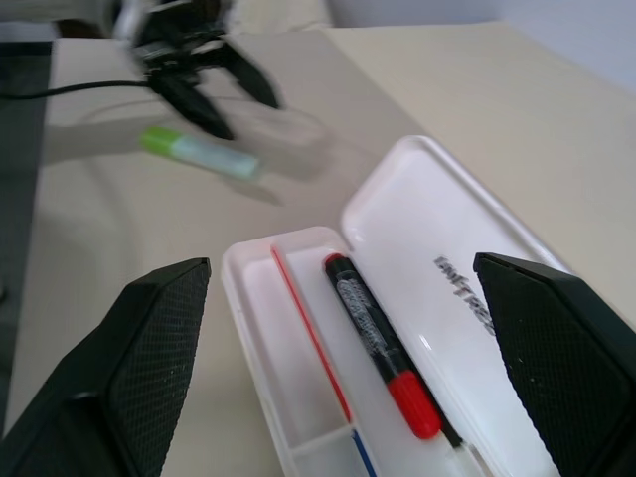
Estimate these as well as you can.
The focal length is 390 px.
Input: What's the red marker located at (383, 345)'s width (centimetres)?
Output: about 1.9cm
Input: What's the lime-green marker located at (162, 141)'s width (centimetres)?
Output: about 2.1cm
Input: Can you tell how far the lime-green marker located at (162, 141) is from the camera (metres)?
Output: about 0.331m
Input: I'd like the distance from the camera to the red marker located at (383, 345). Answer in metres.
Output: about 0.221m
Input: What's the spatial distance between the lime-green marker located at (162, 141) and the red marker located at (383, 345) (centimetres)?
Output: about 24.5cm
